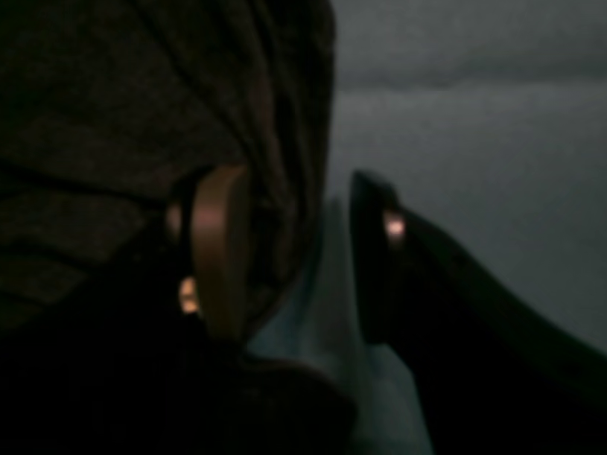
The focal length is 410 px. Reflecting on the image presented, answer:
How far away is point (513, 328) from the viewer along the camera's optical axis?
2.45 inches

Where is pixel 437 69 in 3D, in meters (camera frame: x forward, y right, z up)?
(0.120, 0.039, 0.047)

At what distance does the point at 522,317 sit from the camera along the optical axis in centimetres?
6.4

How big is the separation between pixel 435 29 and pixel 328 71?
1.32 inches

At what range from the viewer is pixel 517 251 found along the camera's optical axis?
0.121m

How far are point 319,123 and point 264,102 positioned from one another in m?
0.017

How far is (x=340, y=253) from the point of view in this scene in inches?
4.79

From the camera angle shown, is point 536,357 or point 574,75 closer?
point 536,357

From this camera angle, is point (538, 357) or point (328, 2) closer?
point (538, 357)

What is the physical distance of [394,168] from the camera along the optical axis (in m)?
0.128

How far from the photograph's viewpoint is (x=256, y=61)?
117 mm

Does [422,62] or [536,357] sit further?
[422,62]

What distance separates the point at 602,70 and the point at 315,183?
8.2cm

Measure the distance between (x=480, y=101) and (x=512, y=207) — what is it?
0.032 meters

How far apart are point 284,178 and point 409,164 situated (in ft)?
0.128

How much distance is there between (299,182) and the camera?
0.391ft

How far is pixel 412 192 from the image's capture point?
12.7 cm

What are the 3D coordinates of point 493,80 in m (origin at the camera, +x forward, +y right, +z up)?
(0.116, 0.054, 0.042)

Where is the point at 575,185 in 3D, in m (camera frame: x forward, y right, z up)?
(0.114, 0.075, 0.012)

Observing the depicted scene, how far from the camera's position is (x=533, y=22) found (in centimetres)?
11.1
